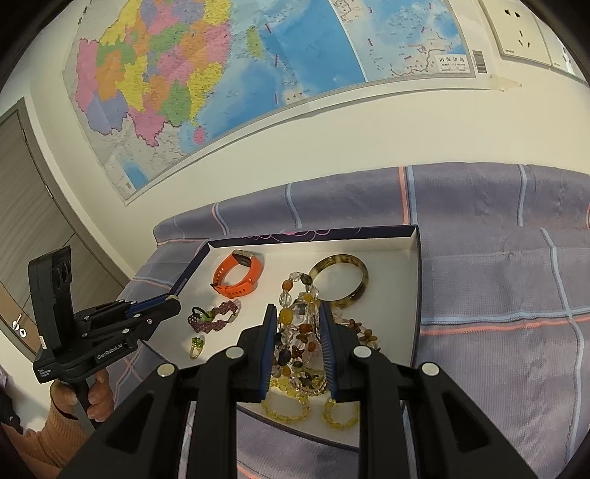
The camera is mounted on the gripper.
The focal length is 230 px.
depth of the spot at pixel [382, 361] -> 0.069 m
Estimate the camera's range to the spot at pixel [146, 263]. -> 0.469 m
Looking at this photo, what's the depth of the spot at pixel [337, 326]? -> 0.094 m
Distance of the spot at pixel [328, 97] from the lens? -> 0.220 m
Checking: how far is the spot at pixel [442, 125] from my camera right now? -> 0.188 m
